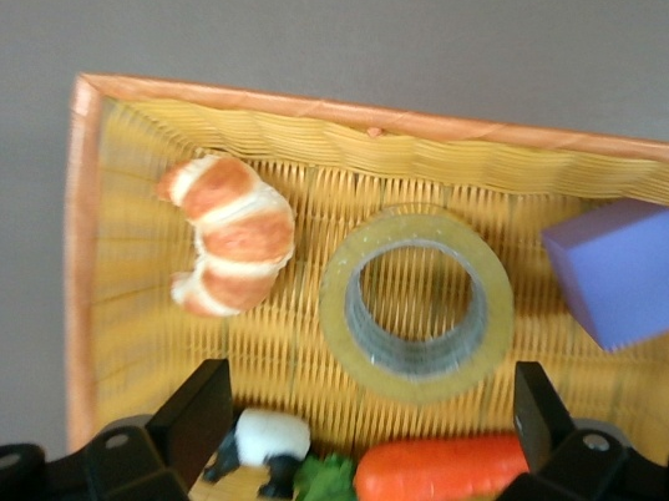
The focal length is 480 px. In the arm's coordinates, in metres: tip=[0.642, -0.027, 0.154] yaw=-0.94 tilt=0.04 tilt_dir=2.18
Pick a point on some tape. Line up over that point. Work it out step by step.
Tape: pixel (417, 304)
Going straight down, the gripper lands at: (396, 278)
Gap right in the picture: about 0.014 m
Gap up in the picture: about -0.019 m
Picture right, in the arm's axes = (cos(yaw), sin(yaw)) = (cos(-0.94), sin(-0.94)) = (0.590, -0.808)
Picture up, in the arm's axes = (-sin(yaw), cos(yaw)) = (0.808, 0.590)
Move = gap right * picture right + gap up * picture up = 0.014 * (0.590, -0.808) + (-0.019) * (0.808, 0.590) = (-0.007, -0.023) m
New position = tip + move = (0.642, -0.027) + (-0.007, -0.023) = (0.635, -0.050) m
Distance to move = sqrt((-0.007)^2 + (-0.023)^2) = 0.024 m
Lined up before moving (within 0.02 m)? 0.024 >= 0.02, so no
